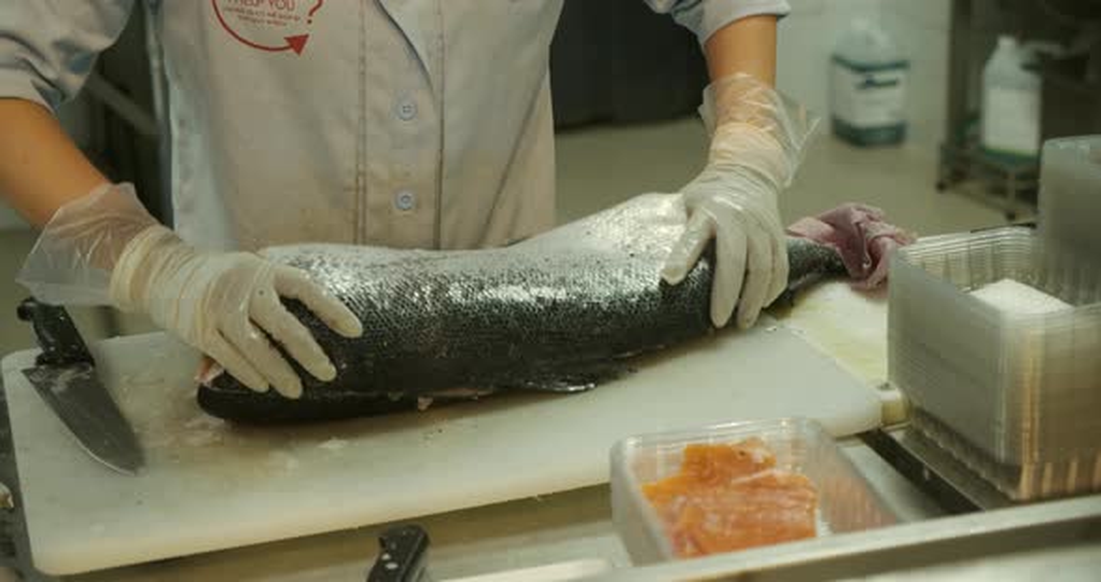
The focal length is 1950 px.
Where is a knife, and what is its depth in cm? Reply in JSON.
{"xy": [77, 388], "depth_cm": 178.9}
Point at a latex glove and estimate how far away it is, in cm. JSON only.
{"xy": [189, 290], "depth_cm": 172.8}
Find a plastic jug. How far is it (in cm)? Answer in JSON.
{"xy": [868, 86], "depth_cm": 431.7}
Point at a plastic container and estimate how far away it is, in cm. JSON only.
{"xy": [788, 452], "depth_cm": 146.8}
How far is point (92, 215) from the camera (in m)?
1.811
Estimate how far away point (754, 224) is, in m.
1.897
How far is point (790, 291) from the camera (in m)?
1.960
